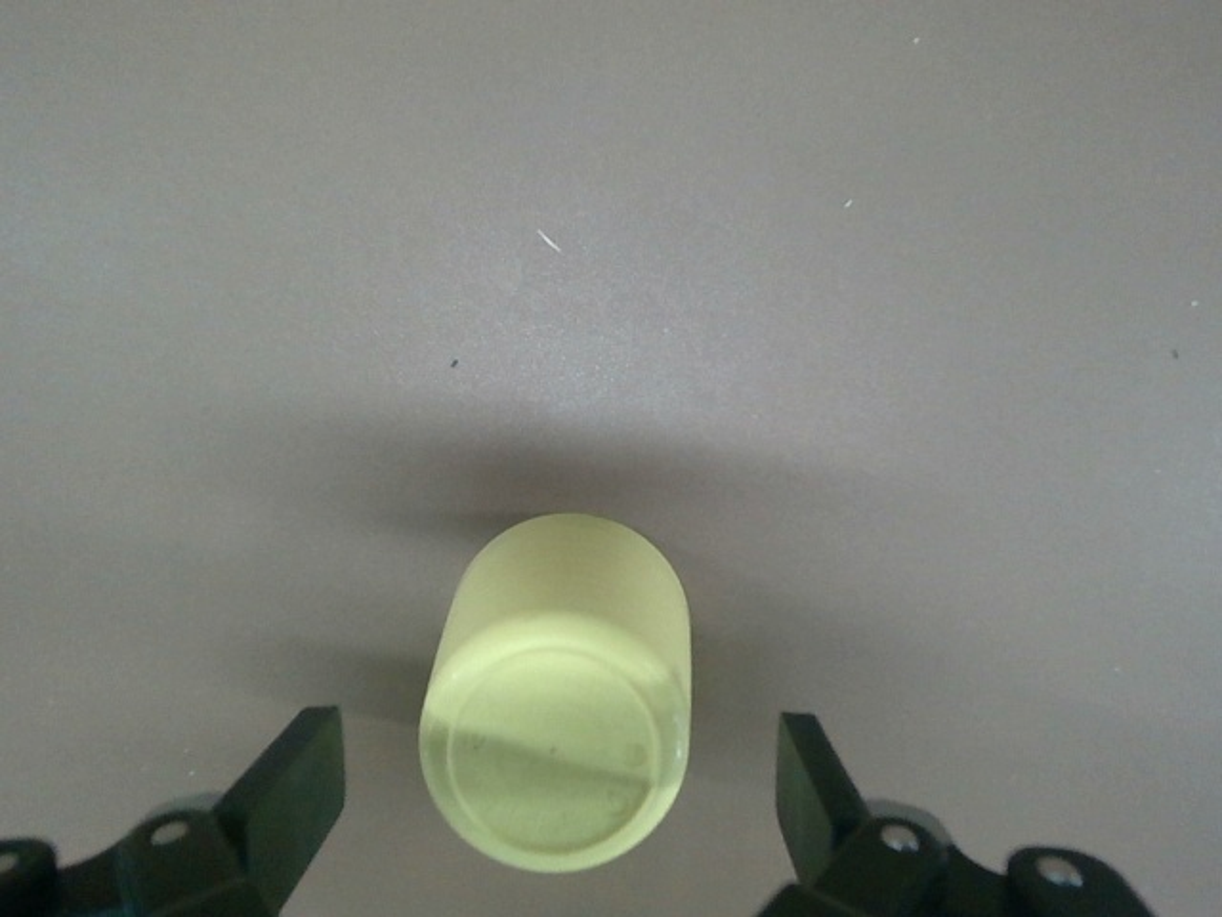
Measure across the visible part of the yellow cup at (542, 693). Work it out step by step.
Physical span: about 5.5 cm
Edge pixels: (426, 693), (692, 693)
Span in the image = 692 - 426 = 266 px
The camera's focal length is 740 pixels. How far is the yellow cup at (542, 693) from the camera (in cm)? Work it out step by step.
Distance = focal length * physical span / span in the image = 740 * 5.5 / 266 = 15.3 cm
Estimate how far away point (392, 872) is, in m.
0.24
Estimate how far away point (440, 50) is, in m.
0.22
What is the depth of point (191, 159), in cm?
22.0
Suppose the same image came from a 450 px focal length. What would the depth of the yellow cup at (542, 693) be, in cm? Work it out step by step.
Distance = focal length * physical span / span in the image = 450 * 5.5 / 266 = 9.3 cm
